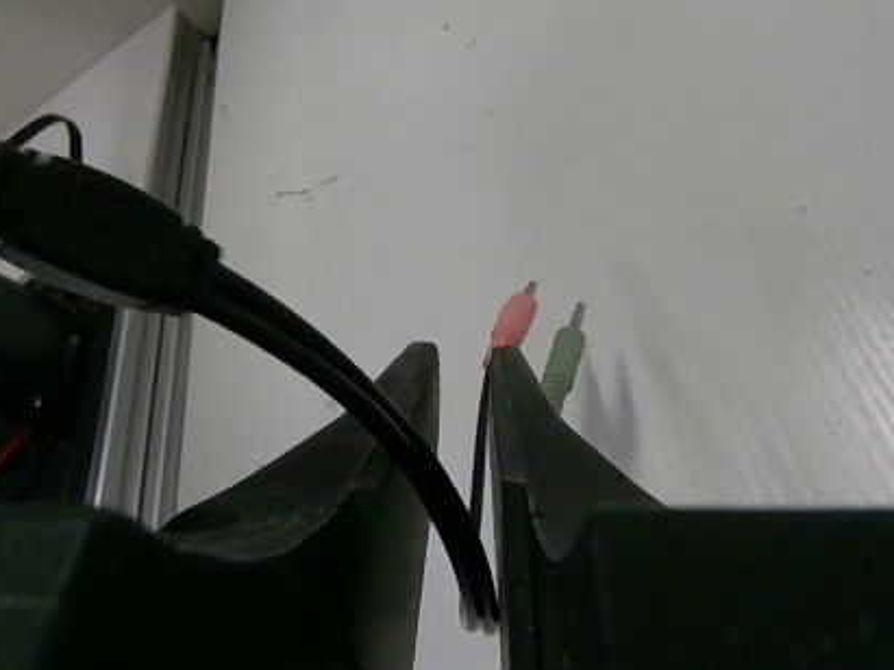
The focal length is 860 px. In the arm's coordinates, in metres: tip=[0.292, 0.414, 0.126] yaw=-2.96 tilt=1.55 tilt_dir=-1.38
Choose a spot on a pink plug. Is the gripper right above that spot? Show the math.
Pink plug: pixel (516, 314)
Spot straight below the gripper: (686, 548)
Offset right in the picture ≈ -0.042 m
Offset up in the picture ≈ 0.081 m
Picture right, in the arm's axes = (cos(yaw), sin(yaw)) = (cos(-2.96), sin(-2.96)) = (-0.984, -0.181)
Picture up, in the arm's axes = (-sin(yaw), cos(yaw)) = (0.181, -0.984)
Move = offset right × picture right + offset up × picture up = -0.042 × (-0.984, -0.181) + 0.081 × (0.181, -0.984) = (0.056, -0.072) m
New position = tip + move = (0.292, 0.414) + (0.056, -0.072) = (0.348, 0.342) m
Distance to move = √(0.056² + (-0.072)²) = 0.091 m
Lined up (within 0.02 m)? 0.091 ≥ 0.02, so no
